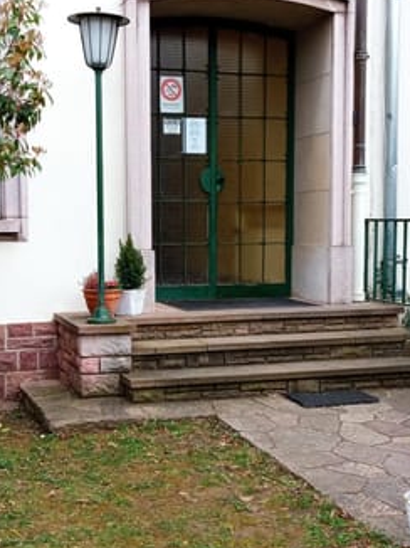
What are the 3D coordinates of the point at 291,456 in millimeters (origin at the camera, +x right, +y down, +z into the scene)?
(431, 909, 4113)

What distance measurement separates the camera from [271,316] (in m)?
5.72

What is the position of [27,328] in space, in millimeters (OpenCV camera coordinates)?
(-1207, 373, 5600)

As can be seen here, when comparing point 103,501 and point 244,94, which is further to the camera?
point 244,94

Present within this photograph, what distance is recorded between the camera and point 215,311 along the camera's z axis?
5776mm

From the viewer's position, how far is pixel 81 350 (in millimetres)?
5050

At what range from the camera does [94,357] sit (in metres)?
5.07

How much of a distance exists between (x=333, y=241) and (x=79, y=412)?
2.52 meters

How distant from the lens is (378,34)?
655 centimetres

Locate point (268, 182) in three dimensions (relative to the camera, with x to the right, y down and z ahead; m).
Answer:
(0.52, -0.76, 6.93)

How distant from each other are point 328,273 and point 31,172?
2380mm

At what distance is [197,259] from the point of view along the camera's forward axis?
6730 mm

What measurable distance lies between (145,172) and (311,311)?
59.8 inches

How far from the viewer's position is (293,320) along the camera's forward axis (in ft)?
19.0

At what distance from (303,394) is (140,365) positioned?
3.49ft

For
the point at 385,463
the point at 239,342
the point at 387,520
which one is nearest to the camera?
the point at 387,520

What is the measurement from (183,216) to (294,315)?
4.55ft

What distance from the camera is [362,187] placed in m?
6.44

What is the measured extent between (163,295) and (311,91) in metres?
2.00

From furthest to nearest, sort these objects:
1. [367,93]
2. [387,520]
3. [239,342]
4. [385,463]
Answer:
1. [367,93]
2. [239,342]
3. [385,463]
4. [387,520]

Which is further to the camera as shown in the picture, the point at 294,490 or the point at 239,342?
the point at 239,342

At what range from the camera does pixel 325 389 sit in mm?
5410
